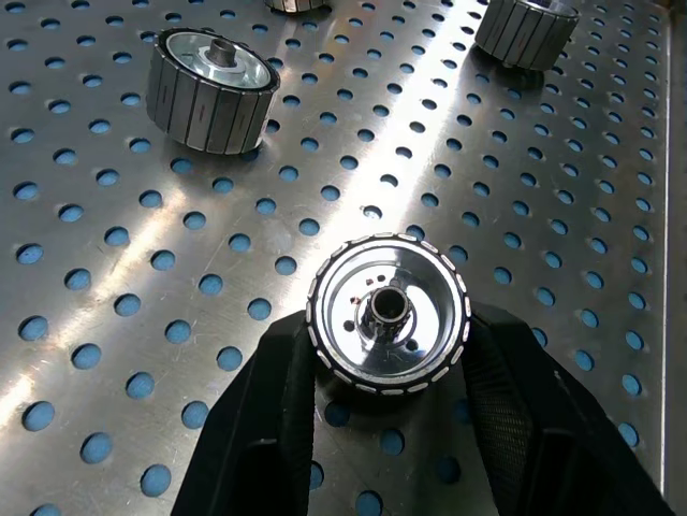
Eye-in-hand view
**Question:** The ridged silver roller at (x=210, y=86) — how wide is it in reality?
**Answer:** 1.4 inches.

